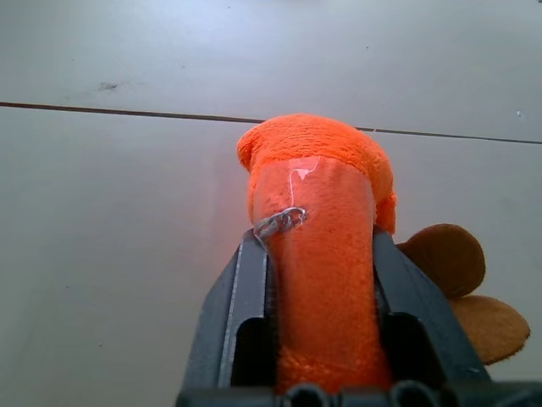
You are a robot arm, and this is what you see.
The depth at the orange plush toy at 323,279 is 68 mm.
Relative to the camera, pixel 281,231 sits at a depth of 78 mm.
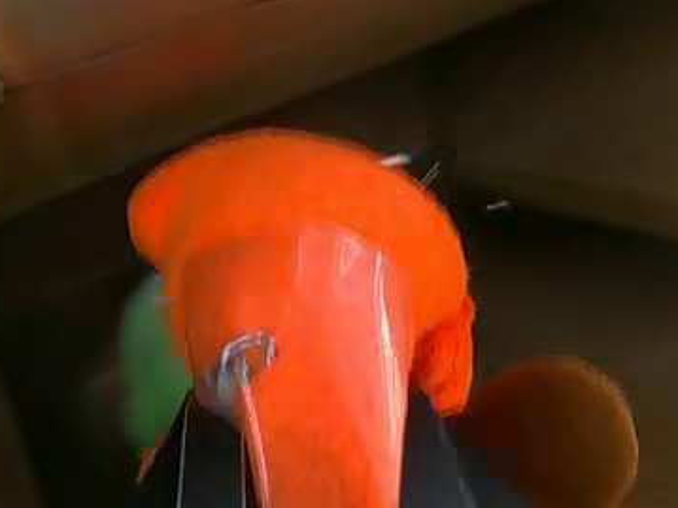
The depth at pixel 620,452 is 86 mm.
Relative to the camera, the orange plush toy at 303,280 sits at a depth of 77 mm.
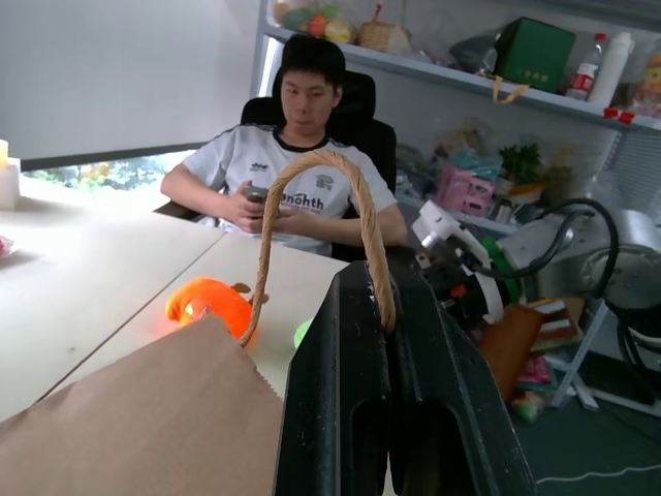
The depth at pixel 549,222 is 352 mm.
Relative to the camera, the orange toy at 207,306 sits at a depth of 417 mm.
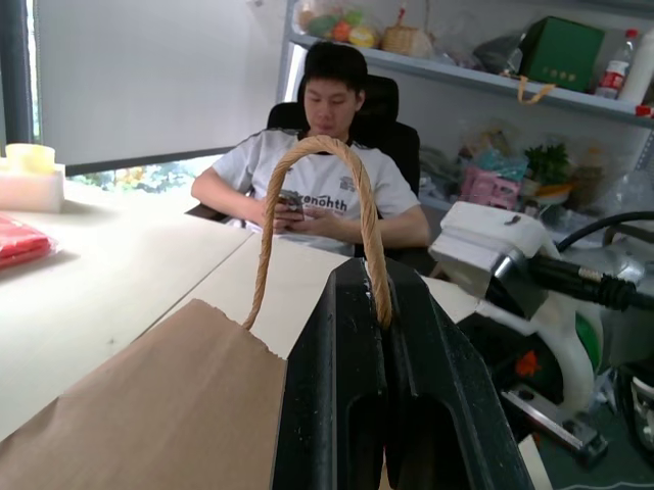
The depth at pixel 388,299 is 71 mm.
Relative to the camera, pixel 416,328 sits at a depth of 66 mm.
